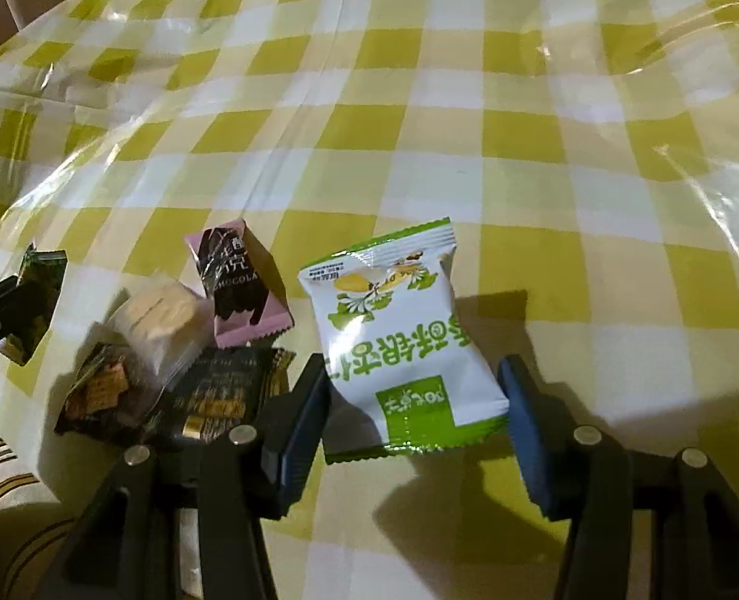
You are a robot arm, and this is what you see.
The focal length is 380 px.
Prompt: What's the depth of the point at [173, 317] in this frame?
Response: That's 16.2 cm.

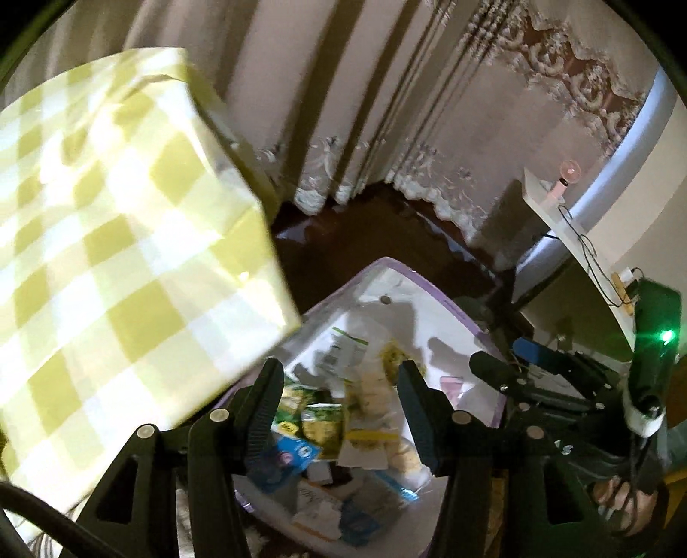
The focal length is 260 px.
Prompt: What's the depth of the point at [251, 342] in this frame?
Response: That's 19.1 cm.

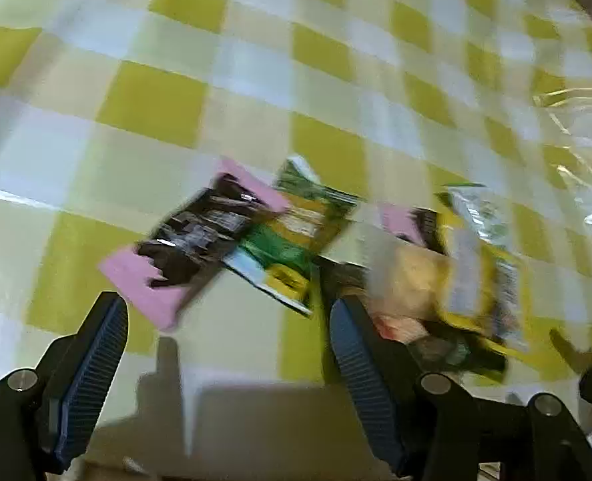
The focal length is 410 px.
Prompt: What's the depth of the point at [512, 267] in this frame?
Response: That's 23.1 cm.

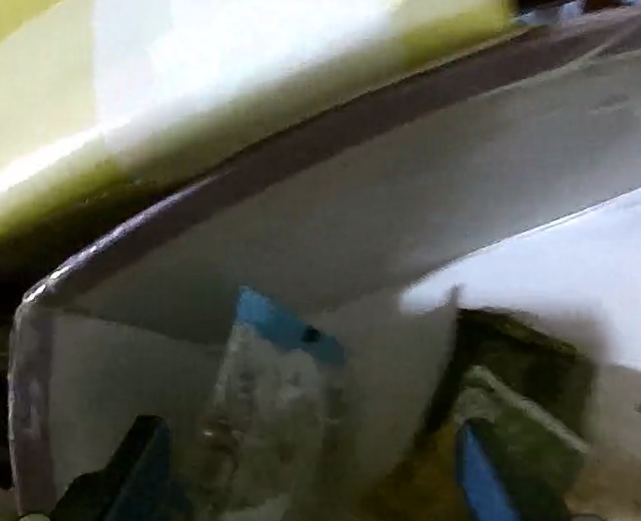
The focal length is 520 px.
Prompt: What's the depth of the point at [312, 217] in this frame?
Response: That's 14.1 cm.

